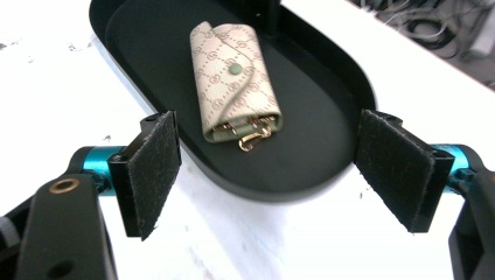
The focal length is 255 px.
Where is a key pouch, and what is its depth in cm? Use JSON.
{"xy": [236, 82], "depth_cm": 19.1}
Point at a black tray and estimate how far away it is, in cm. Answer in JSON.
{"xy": [326, 88], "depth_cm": 22.7}
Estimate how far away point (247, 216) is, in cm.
17.8
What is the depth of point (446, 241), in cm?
17.2
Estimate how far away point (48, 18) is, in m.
0.271
